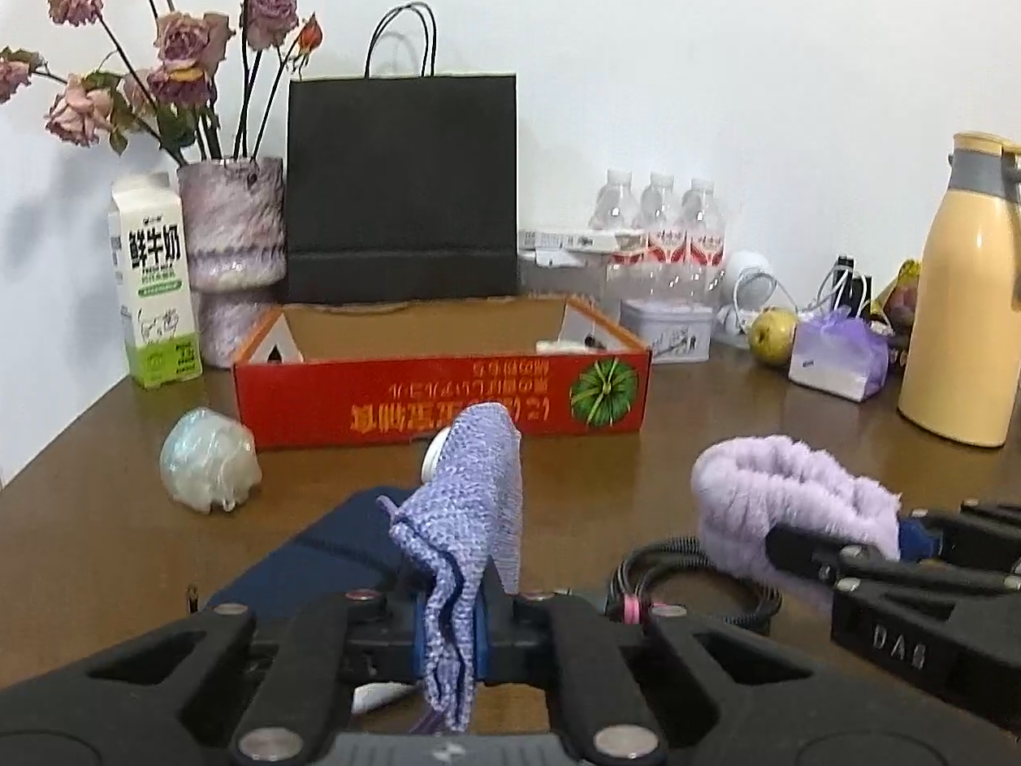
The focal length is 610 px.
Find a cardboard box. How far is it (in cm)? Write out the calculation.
Pixel: (361, 373)
Endpoints: (235, 379), (649, 359)
Apparent size = √((649 − 235)² + (379 − 359)²) = 414 px
True size ≈ 32.2 cm
Depth = focal length × true size / apparent size = 610 × 32.2 / 414 = 47.4 cm
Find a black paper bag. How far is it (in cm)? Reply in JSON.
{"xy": [401, 171], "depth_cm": 61.6}
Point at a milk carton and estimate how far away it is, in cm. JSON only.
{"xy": [149, 248], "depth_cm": 57.0}
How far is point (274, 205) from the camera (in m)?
0.635
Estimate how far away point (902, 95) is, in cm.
70.2
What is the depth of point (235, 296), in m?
0.643
